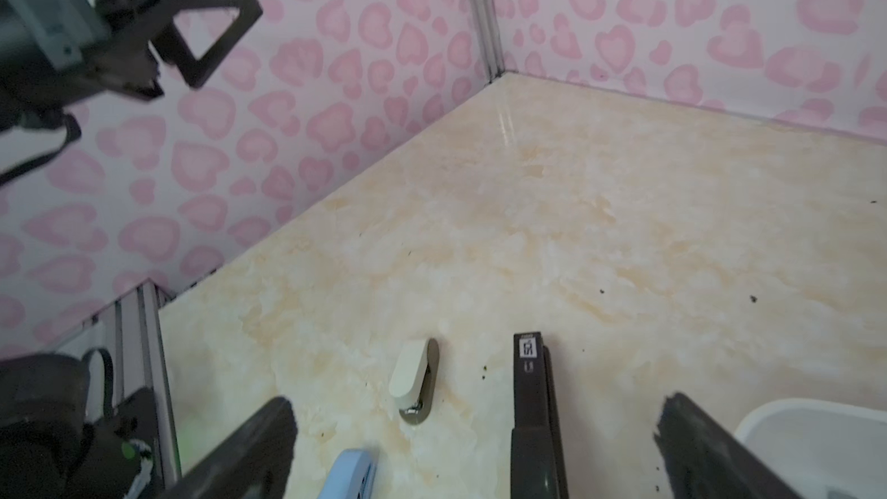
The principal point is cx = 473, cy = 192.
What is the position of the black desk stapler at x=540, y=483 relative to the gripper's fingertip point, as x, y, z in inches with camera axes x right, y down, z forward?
(1.5, 4.0, 4.9)

